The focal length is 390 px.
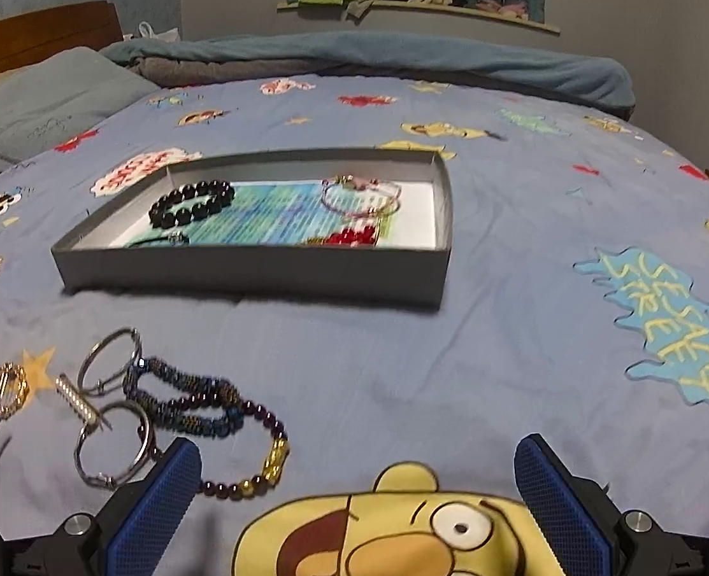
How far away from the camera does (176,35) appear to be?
1668mm

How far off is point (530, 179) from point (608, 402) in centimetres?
30.2

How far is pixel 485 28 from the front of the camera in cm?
181.8

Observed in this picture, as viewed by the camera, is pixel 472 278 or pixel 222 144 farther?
pixel 222 144

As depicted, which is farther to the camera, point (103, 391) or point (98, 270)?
point (98, 270)

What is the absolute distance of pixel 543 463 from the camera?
0.284ft

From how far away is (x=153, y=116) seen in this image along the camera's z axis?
0.779 meters

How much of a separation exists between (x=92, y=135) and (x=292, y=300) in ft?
2.641

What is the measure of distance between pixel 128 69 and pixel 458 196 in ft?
4.638

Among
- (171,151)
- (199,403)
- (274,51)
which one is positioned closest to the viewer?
(199,403)

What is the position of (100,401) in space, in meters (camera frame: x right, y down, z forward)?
(-0.135, 0.056, 0.169)

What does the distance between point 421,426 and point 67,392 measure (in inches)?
7.48

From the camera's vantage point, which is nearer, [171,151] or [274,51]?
[171,151]

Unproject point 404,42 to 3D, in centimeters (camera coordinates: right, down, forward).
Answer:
(15.4, -77.5, 105.0)

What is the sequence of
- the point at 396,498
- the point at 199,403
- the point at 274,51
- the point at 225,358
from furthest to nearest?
the point at 274,51 → the point at 225,358 → the point at 199,403 → the point at 396,498

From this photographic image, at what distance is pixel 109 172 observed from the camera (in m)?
0.489

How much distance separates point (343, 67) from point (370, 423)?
1195mm

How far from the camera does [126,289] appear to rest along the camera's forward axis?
0.245m

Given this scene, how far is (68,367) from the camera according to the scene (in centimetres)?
18.9

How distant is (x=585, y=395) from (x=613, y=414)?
0.059ft

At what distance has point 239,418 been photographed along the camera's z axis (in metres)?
0.155

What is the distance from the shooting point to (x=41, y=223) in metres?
0.374

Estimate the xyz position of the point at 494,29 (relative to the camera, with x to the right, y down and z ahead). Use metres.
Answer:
(0.795, -1.526, 1.808)
